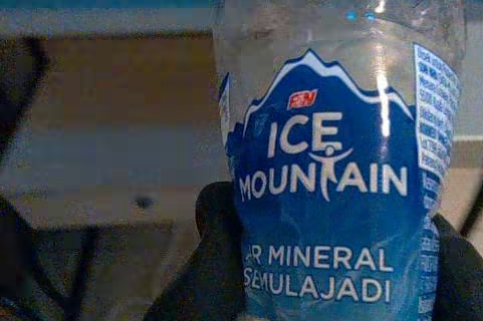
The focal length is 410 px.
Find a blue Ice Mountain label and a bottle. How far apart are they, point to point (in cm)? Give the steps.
Blue Ice Mountain label: pixel (334, 197), depth ≈ 6.0 cm
Bottle: pixel (339, 38), depth ≈ 6.5 cm
Offset across the image ≈ 2.5 cm
Depth offset = 6.5 − 6.0 = 0.5 cm
Distance = √(offset across the image² + depth offset²) = √(2.5² + 0.5²) = 2.5 cm
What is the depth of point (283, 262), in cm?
6.3
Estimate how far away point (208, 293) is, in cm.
6.2
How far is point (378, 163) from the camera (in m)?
0.061
